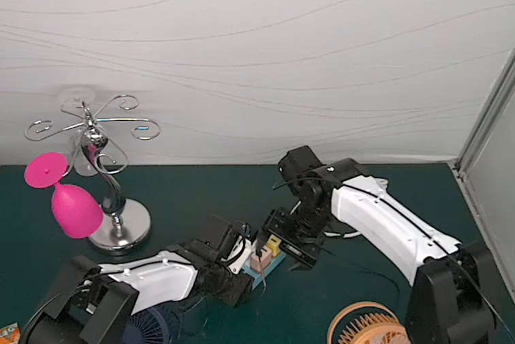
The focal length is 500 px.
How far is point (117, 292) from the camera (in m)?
0.553
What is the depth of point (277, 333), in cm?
94.6
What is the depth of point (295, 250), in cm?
86.1
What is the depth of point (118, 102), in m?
0.958
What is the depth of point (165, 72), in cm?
109.9
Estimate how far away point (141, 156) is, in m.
1.229
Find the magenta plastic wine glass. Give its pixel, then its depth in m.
(77, 214), 0.935 m
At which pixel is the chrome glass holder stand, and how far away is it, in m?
(125, 224), 1.119 m
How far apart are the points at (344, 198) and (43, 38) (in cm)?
69.6
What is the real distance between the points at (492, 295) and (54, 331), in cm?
50.2
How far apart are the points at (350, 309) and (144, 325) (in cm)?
36.8
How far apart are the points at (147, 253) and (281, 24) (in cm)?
55.2
